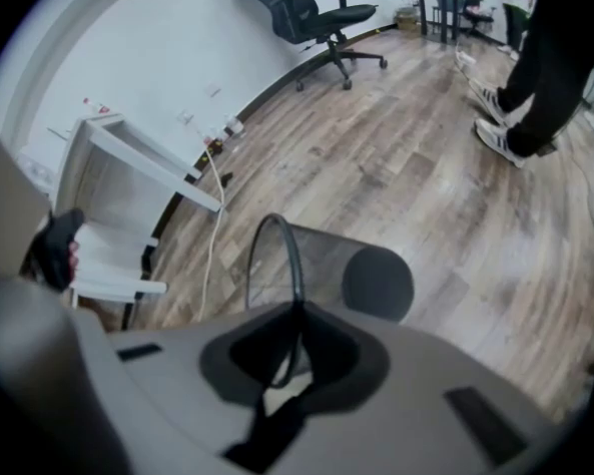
Prompt: nearer the camera? point 233,252 or point 336,197
Response: point 336,197

Prompt: What depth does the camera see point 427,187 at (centimeters)? Number only.
Response: 39.0

Prompt: i need the depth for point 369,241
In centimeters, please. Number only.
Response: 43.8

Prompt: How far off is point 186,289 from whoever took this picture (centimeters)? Number only.
Response: 73.9

Prompt: What's the depth to point 273,210 (centimeters)? Number only.
Response: 61.8

Prompt: distance camera point 171,194
In centimeters, please. Number only.
Response: 97.9

